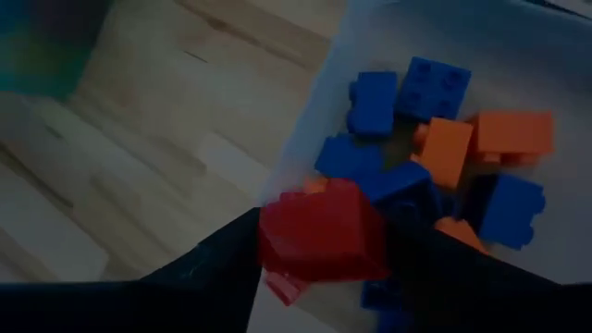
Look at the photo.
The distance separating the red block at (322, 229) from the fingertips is 2.5 cm.
